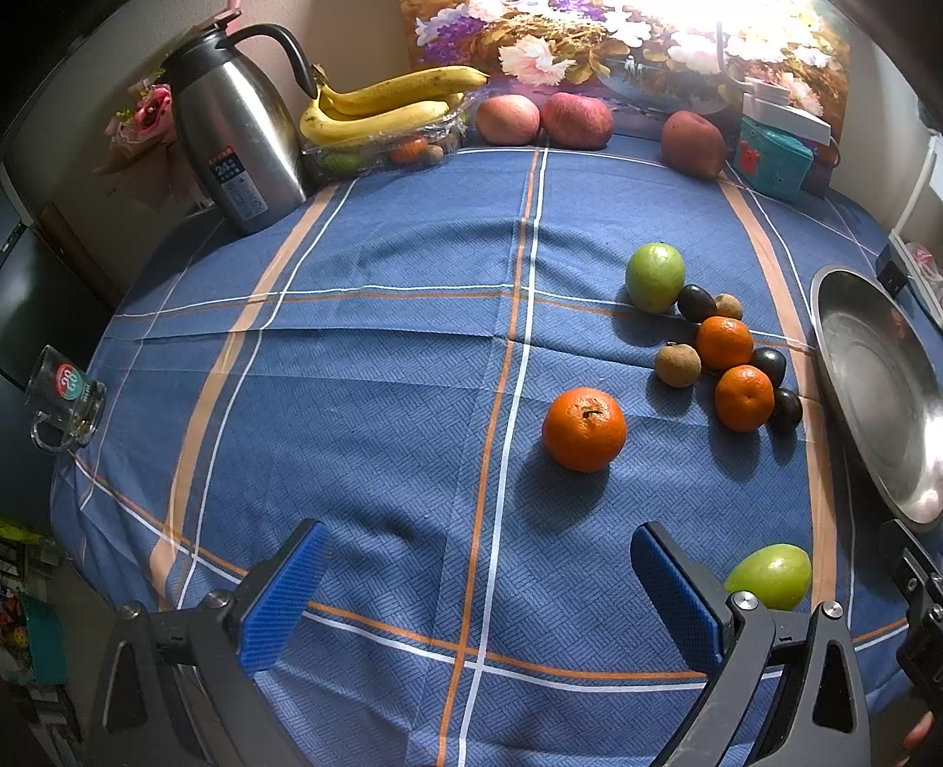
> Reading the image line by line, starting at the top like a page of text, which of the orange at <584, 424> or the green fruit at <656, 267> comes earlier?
the green fruit
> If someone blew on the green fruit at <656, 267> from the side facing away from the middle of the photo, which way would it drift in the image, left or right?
left
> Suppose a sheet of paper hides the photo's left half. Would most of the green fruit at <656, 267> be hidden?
no
